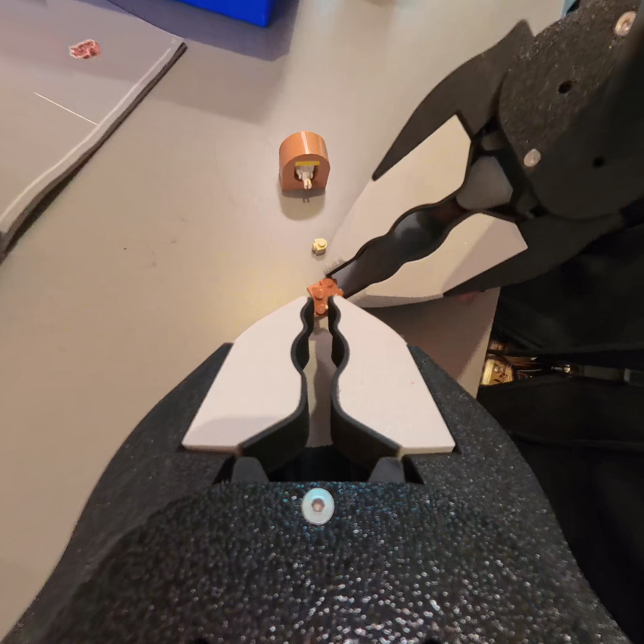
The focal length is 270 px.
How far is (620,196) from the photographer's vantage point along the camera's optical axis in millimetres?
106

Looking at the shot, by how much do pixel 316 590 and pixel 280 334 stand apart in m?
0.070

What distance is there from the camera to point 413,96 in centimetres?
23.2

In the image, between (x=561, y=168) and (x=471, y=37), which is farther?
(x=471, y=37)

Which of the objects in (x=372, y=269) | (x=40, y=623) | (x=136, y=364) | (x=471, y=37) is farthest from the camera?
(x=471, y=37)

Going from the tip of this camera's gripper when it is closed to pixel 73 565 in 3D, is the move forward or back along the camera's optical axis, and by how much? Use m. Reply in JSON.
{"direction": "back", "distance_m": 0.098}

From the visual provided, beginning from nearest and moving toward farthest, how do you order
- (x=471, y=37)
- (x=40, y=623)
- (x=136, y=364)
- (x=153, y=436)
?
(x=40, y=623) < (x=153, y=436) < (x=136, y=364) < (x=471, y=37)

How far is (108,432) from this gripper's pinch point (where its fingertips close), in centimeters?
13.3

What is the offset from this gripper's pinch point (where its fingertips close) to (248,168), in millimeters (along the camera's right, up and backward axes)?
(-52, 98, -49)

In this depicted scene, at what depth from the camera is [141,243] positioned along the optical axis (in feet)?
0.552

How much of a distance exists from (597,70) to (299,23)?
23.9cm

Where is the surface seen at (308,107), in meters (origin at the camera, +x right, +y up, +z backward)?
(-0.010, 0.168, -0.211)

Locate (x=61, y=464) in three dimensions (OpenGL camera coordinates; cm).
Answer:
(-13.3, -7.3, -13.8)

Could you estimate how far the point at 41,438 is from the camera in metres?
0.139

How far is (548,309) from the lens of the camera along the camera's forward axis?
0.212m

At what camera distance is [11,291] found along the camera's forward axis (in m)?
0.150

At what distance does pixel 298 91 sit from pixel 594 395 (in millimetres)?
302

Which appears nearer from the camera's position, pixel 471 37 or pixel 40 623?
pixel 40 623

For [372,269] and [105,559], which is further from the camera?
[372,269]

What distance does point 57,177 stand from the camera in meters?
0.161

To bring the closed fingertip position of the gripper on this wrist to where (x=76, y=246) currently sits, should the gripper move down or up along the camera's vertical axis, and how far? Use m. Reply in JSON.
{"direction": "up", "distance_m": 0.034}

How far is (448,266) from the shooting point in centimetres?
13.4

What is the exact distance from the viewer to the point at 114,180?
0.173 m

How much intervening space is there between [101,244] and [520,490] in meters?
0.221

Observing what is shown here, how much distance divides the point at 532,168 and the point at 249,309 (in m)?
0.155

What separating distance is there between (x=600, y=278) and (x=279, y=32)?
31.9cm

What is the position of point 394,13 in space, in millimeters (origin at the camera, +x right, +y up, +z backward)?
(67, 285, -249)
